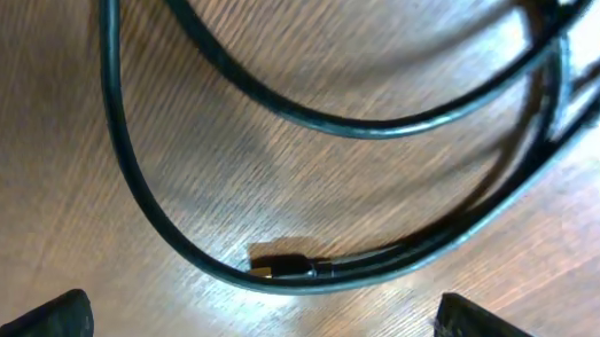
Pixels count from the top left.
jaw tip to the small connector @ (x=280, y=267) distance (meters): 0.084
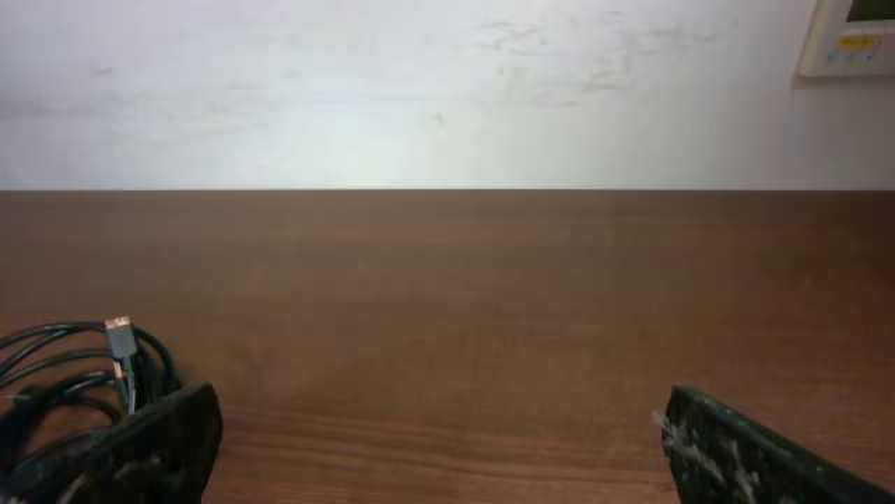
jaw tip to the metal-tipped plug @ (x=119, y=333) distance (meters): 0.280
